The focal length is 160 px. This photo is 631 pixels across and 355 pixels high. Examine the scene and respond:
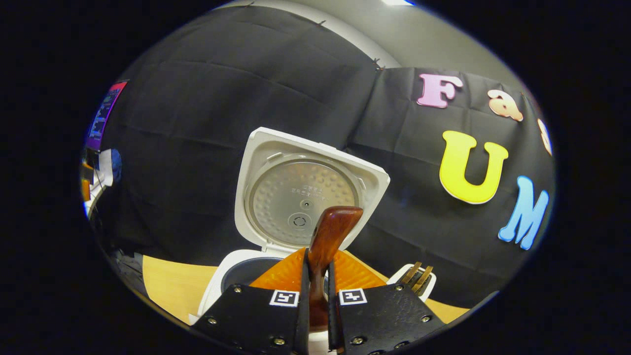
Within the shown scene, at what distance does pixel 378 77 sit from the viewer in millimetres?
904

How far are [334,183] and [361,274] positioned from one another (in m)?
0.17

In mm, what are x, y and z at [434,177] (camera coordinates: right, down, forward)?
(521, -14, 563)

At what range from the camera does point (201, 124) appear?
48.8 centimetres

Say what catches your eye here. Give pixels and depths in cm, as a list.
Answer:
- raised lid [305,192]: 25.0 cm
- white chopstick holder [417,280]: 23.7 cm

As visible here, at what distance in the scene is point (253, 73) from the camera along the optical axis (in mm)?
521

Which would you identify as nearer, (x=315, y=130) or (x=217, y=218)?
(x=217, y=218)

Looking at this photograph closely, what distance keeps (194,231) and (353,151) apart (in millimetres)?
1001

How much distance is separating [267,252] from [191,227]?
597 millimetres

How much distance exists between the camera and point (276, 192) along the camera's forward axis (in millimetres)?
244

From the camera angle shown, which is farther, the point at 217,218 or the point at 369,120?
the point at 369,120

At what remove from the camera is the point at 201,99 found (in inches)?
17.46

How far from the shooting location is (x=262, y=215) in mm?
258

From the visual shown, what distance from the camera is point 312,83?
695 millimetres

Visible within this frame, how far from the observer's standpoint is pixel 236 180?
648mm

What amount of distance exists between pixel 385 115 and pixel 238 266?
100.9 centimetres

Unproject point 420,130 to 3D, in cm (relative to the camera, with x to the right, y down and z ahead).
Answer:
(52.9, -28.4, 64.2)

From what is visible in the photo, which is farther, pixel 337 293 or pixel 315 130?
pixel 315 130
